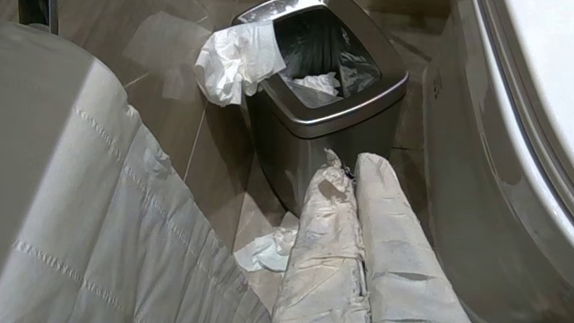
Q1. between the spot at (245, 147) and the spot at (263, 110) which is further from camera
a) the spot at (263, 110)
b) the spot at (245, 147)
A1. b

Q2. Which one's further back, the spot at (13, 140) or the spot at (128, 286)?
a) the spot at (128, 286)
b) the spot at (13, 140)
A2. a

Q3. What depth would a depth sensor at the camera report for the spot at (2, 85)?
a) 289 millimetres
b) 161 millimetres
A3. b

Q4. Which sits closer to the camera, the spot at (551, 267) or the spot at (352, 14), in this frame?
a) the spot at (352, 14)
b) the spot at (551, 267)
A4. b

